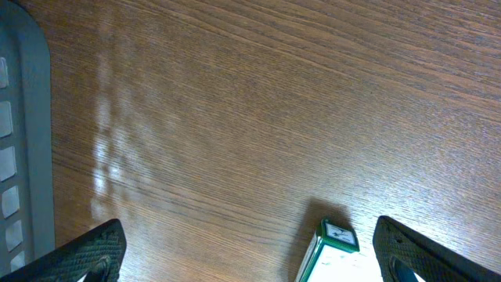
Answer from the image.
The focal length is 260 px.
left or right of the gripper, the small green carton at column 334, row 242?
I'm going with right.
